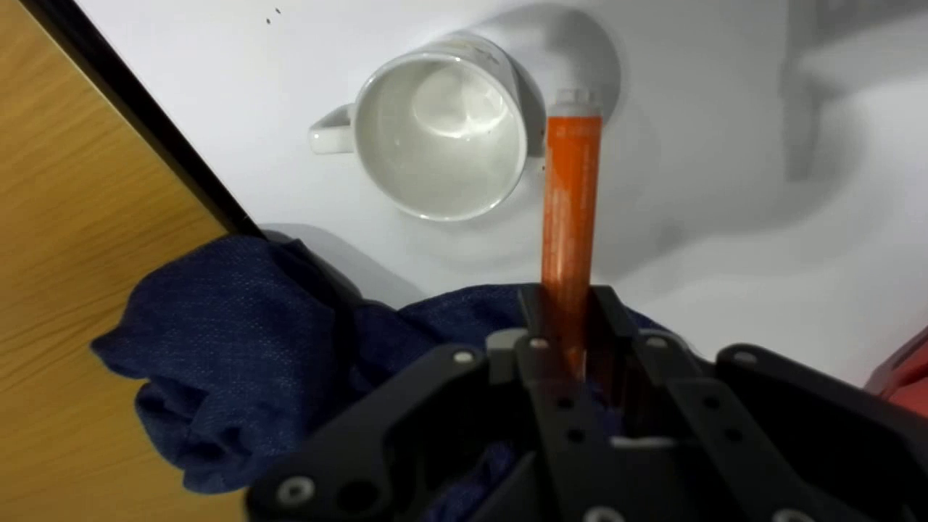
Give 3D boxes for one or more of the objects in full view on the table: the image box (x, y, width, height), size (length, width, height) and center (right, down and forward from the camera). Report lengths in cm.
- white mug: [310, 33, 217, 188], [10.7, 9.2, 9.1], [-1.4, -9.0, 31.2] cm

